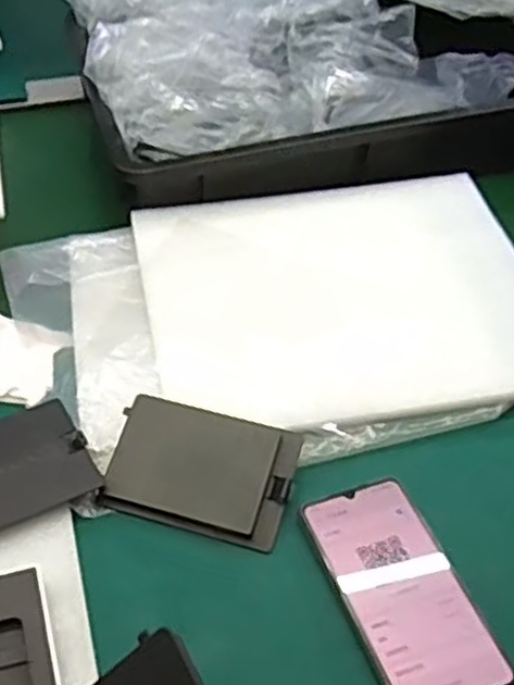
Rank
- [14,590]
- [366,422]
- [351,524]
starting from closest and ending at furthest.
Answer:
[14,590] → [351,524] → [366,422]

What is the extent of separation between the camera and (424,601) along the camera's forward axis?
17.77 inches

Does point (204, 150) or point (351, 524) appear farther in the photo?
point (204, 150)

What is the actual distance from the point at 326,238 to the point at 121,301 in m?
0.179

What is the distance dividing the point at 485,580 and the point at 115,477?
23.7 centimetres

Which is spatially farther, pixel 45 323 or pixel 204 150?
pixel 204 150

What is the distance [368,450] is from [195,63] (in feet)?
1.278

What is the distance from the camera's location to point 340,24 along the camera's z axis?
31.21 inches

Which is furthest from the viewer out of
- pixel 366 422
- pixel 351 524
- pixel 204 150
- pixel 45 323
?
pixel 204 150

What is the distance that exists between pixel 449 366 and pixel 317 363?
9.2 cm

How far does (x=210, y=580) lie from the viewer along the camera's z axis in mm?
472

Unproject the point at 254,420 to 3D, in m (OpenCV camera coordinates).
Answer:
(-0.002, 0.054, 0.542)

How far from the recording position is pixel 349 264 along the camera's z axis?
2.141ft

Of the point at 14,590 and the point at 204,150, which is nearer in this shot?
the point at 14,590

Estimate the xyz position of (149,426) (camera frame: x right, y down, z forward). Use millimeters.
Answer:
(-71, 56, 520)

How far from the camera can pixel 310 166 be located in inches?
27.92

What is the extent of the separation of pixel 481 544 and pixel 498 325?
0.176 meters

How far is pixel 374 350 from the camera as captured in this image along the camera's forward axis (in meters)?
0.593

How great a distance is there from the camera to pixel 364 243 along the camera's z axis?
669 millimetres

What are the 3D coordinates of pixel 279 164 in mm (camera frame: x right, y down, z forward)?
(18, -149, 701)

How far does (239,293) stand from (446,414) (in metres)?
0.184

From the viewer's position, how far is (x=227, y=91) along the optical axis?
28.52 inches

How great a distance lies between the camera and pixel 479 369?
0.571 meters
